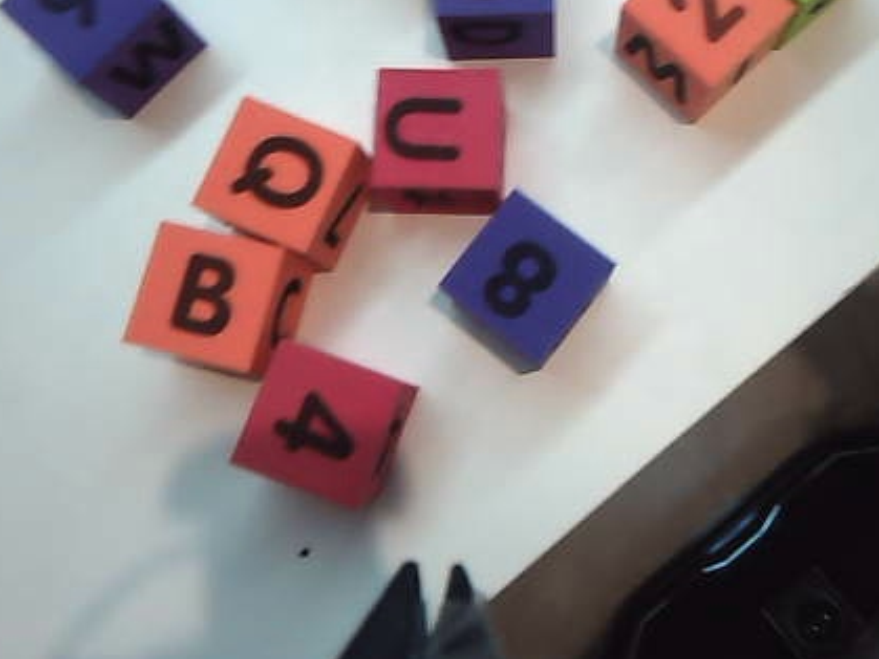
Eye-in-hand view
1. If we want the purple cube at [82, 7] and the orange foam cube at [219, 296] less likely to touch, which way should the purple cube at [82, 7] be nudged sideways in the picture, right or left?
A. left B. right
A
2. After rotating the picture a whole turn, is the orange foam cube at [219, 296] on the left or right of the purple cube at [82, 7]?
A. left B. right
B
